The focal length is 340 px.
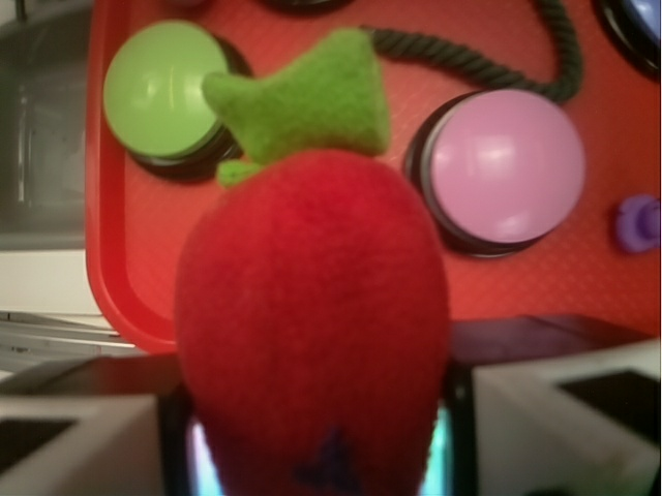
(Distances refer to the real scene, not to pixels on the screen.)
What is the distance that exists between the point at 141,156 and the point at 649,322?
0.296m

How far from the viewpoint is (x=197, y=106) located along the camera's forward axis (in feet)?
0.538

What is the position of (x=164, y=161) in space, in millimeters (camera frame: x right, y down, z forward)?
(-78, -48, 175)

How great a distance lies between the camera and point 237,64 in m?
0.176

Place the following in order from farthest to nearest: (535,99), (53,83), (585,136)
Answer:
(53,83) → (585,136) → (535,99)

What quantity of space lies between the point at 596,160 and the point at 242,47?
209mm

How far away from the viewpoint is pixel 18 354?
0.732 ft

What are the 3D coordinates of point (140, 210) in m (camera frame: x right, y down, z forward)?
(-0.106, -0.026, 0.204)

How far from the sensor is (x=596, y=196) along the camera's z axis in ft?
0.575

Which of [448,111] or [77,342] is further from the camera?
[77,342]

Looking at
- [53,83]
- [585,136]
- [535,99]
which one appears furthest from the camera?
[53,83]

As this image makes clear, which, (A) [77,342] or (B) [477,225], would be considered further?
(A) [77,342]

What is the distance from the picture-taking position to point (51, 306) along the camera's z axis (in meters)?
0.217

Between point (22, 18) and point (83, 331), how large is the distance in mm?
231

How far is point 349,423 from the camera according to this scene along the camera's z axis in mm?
52

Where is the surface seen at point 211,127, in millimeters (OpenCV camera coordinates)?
(-51, -62, 166)

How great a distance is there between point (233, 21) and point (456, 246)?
0.182 meters

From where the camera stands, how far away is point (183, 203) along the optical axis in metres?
0.201

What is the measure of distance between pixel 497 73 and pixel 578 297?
129 mm

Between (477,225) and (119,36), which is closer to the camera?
(477,225)

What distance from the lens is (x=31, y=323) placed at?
0.220 meters

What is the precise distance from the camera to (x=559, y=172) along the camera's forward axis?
0.147 metres

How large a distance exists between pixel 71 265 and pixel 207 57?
0.157m
